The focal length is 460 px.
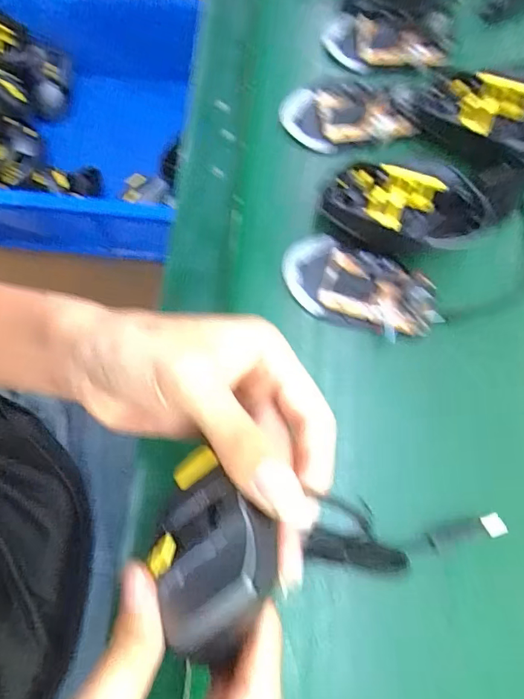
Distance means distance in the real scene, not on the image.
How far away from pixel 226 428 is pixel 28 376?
0.421 feet

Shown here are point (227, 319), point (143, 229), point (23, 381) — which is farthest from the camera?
point (143, 229)

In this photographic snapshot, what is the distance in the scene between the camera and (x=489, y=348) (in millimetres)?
338

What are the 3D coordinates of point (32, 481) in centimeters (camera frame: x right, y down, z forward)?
(-16.5, 9.4, 33.0)

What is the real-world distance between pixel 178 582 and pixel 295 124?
356 millimetres

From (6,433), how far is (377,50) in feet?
1.450

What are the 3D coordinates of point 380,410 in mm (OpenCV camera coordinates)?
(92, 48, 357)

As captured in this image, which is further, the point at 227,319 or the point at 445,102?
the point at 445,102

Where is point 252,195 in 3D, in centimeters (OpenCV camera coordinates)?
(-0.8, -12.6, 37.6)

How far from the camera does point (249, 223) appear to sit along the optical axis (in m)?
0.368

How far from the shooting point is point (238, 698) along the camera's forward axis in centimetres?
17.1

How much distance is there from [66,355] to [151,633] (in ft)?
0.404

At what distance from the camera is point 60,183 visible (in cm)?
68.2

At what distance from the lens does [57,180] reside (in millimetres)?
681

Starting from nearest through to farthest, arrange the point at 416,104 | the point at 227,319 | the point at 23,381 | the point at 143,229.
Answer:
the point at 227,319, the point at 23,381, the point at 416,104, the point at 143,229

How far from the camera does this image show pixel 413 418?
0.356 m

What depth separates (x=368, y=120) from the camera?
382 millimetres

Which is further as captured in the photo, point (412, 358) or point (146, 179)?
point (146, 179)

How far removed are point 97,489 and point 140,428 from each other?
19.7cm

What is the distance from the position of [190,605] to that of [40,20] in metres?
0.871

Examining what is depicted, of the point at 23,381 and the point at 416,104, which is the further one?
the point at 416,104

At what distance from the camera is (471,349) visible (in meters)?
0.337

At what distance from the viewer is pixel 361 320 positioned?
1.112 feet
